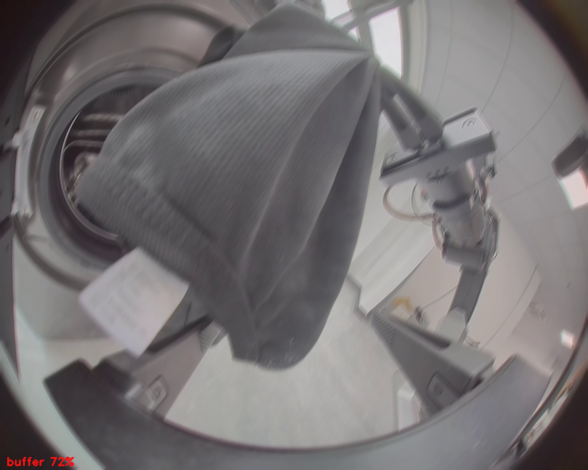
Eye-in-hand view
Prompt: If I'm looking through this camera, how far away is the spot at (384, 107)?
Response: approximately 0.09 m

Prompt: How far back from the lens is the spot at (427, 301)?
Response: approximately 1.78 m

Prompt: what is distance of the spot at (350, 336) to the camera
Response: approximately 1.15 m

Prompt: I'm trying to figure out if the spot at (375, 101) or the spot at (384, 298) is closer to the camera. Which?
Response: the spot at (375, 101)

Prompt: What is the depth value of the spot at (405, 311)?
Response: approximately 1.83 m

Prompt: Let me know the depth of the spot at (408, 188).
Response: approximately 1.96 m

